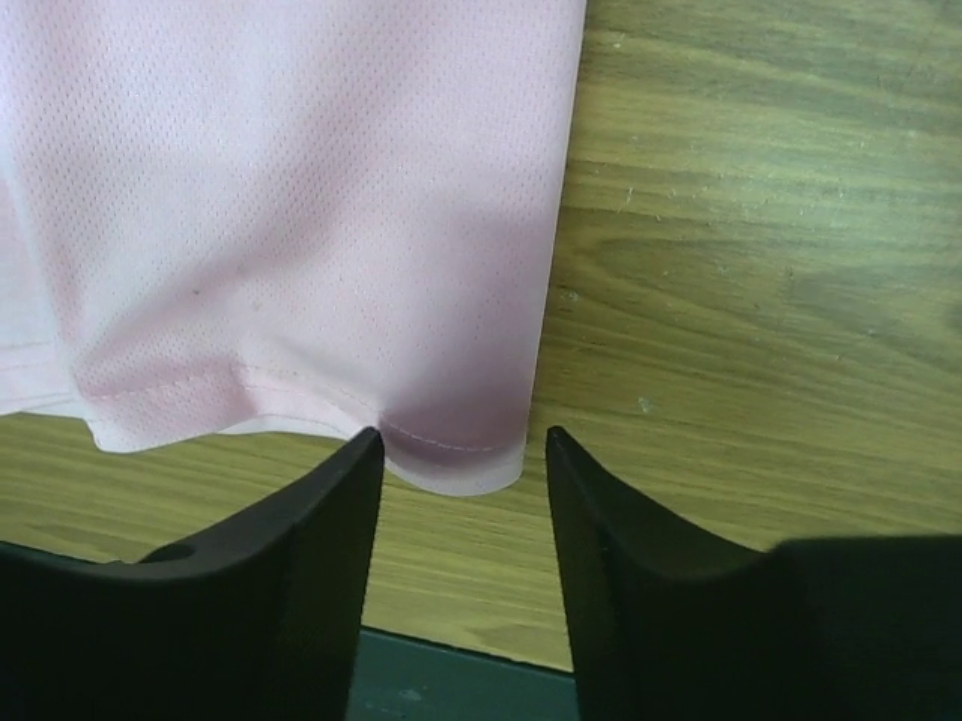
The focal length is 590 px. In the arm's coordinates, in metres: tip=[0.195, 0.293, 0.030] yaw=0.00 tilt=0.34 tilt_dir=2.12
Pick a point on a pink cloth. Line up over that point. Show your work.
Pink cloth: at (278, 211)
Spot straight below the gripper: (461, 440)
Error right in the image ≈ -0.037 m
Error up in the image ≈ 0.058 m
Image right, in the arm's axes = (cos(yaw), sin(yaw)) = (cos(0.00), sin(0.00)) = (1.000, 0.000)
Image up, in the arm's axes = (-sin(yaw), cos(yaw)) = (0.000, 1.000)
Move = error right × image right + error up × image up = -0.037 × (1.000, 0.000) + 0.058 × (0.000, 1.000) = (-0.037, 0.058) m
Goal = tip + move = (0.195, 0.293) + (-0.037, 0.058) = (0.158, 0.351) m
Length of the move = √((-0.037)² + 0.058²) = 0.069 m
Lined up to begin with (within 0.02 m)? 0.069 ≥ 0.02, so no
